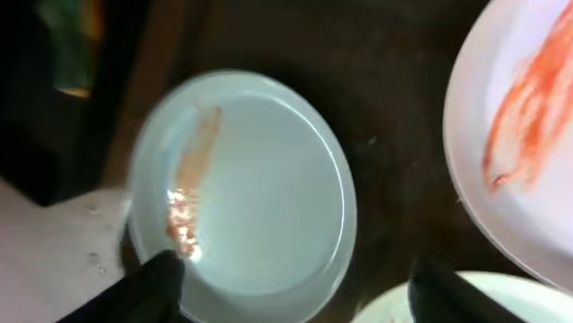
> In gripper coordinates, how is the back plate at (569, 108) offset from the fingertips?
Right: 15.1 cm; up: 0.7 cm; forward: 11.1 cm
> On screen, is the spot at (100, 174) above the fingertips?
Yes
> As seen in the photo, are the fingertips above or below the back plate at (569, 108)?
Below
